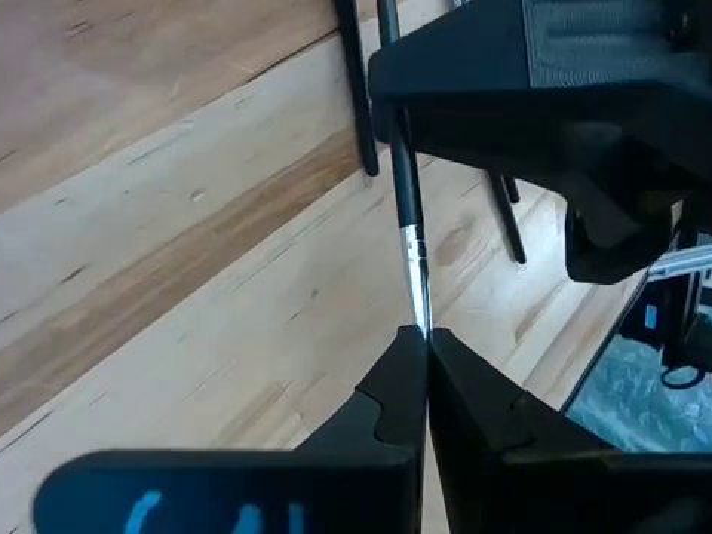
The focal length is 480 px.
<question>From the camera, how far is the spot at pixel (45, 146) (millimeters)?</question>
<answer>The depth is 109mm.</answer>
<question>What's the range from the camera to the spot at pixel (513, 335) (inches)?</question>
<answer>Approximately 12.0in.</answer>
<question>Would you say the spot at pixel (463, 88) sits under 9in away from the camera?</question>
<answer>Yes</answer>
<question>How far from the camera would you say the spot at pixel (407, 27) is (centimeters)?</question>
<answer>17.1cm.</answer>
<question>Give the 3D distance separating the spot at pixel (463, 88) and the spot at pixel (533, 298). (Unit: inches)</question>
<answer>Roughly 9.4in.</answer>
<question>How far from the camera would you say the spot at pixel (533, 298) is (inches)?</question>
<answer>Roughly 12.2in from the viewpoint.</answer>
